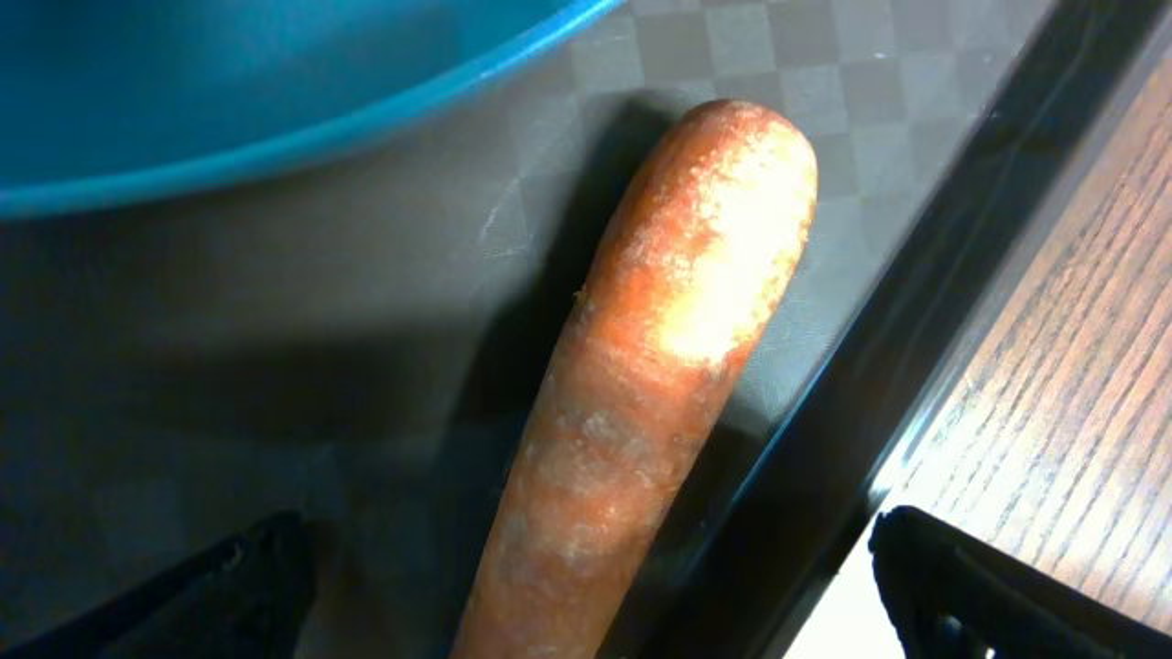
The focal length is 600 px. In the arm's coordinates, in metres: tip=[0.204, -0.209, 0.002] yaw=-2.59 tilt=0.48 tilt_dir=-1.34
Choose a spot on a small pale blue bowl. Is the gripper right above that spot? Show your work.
Small pale blue bowl: pixel (173, 97)
Going straight down, the gripper lands at: (584, 541)
Gap right in the image ≈ -0.064 m
Gap up in the image ≈ 0.068 m
Image right, in the arm's axes = (cos(yaw), sin(yaw)) = (cos(-2.59), sin(-2.59)) = (-0.852, -0.524)
Image up, in the arm's axes = (-sin(yaw), cos(yaw)) = (0.524, -0.852)
Move = gap right * image right + gap up * image up = -0.064 * (-0.852, -0.524) + 0.068 * (0.524, -0.852) = (0.090, -0.024) m
Target = tip + move = (0.204, -0.209) + (0.090, -0.024) = (0.294, -0.233) m
Distance to move = sqrt(0.090^2 + (-0.024)^2) = 0.093 m
Lined up (within 0.02 m)? 0.093 >= 0.02, so no
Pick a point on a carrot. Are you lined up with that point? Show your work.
Carrot: pixel (702, 246)
Going straight down, the gripper lands at: (584, 541)
Gap right in the image ≈ 0.013 m
Gap up in the image ≈ 0.045 m
Image right, in the arm's axes = (cos(yaw), sin(yaw)) = (cos(-2.59), sin(-2.59)) = (-0.852, -0.524)
Image up, in the arm's axes = (-sin(yaw), cos(yaw)) = (0.524, -0.852)
Move = gap right * image right + gap up * image up = 0.013 * (-0.852, -0.524) + 0.045 * (0.524, -0.852) = (0.013, -0.045) m
Target = tip + move = (0.204, -0.209) + (0.013, -0.045) = (0.217, -0.254) m
Distance to move = sqrt(0.013^2 + (-0.045)^2) = 0.047 m
Lined up (within 0.02 m)? 0.047 >= 0.02, so no
